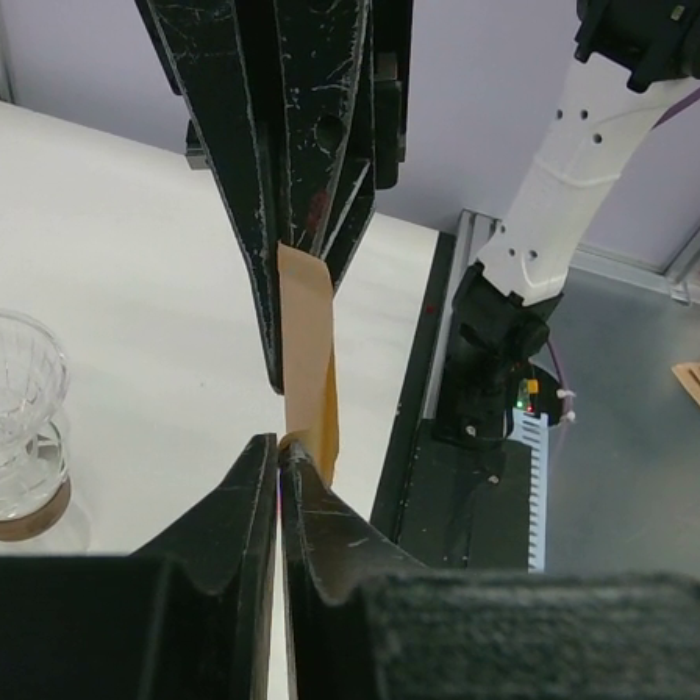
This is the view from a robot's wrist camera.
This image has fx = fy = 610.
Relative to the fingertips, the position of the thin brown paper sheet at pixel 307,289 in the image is higher.
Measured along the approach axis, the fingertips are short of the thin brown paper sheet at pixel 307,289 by 5.0cm.
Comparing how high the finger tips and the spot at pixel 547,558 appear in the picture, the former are higher.
